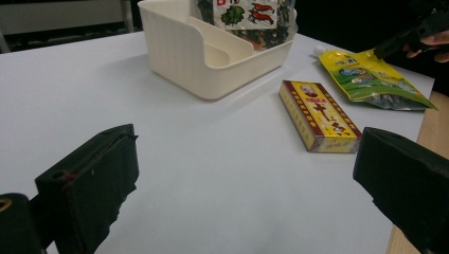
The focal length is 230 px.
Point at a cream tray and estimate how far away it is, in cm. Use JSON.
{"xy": [175, 53], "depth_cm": 28.0}
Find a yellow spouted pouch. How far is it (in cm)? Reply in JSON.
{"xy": [371, 78], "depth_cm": 35.5}
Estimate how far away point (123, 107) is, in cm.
26.5
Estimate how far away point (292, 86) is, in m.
0.311
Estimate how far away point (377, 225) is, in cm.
18.8
